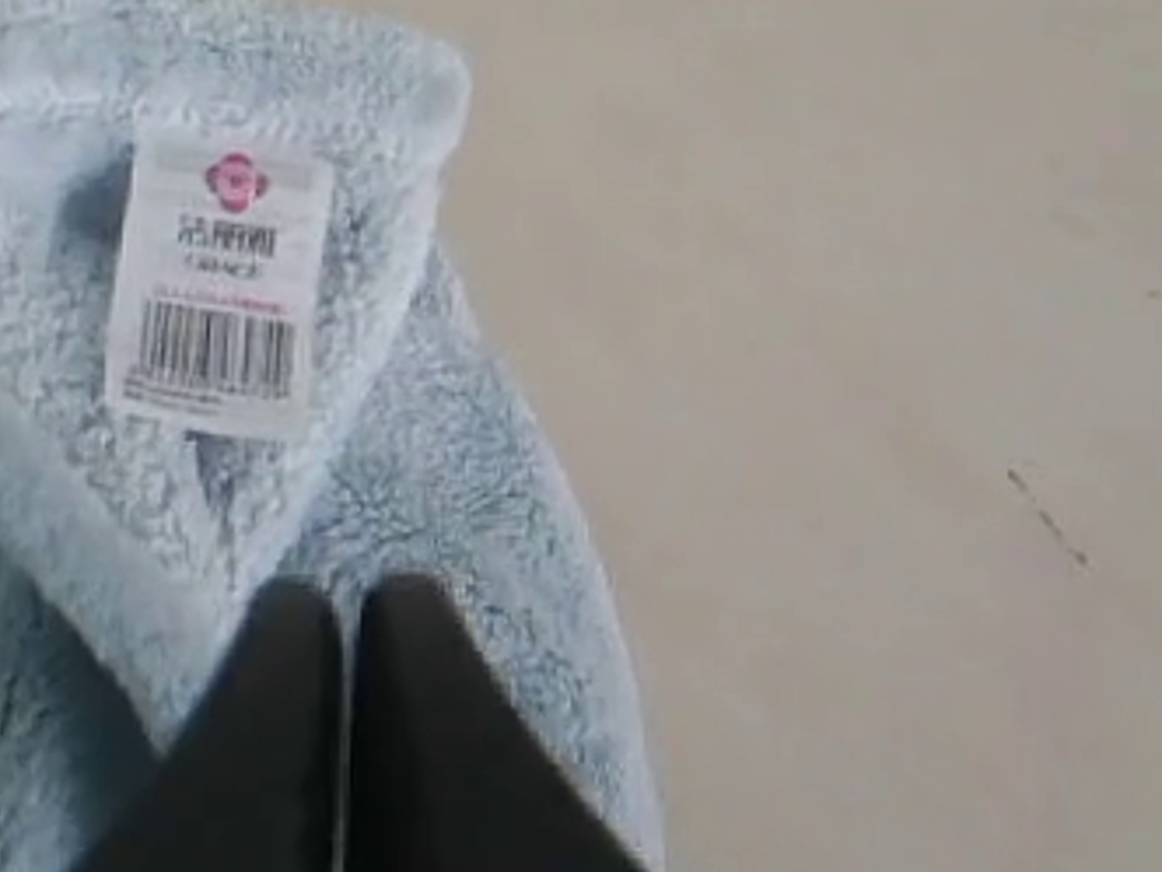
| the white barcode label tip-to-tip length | 0.045 meters. |
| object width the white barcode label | 0.030 meters. |
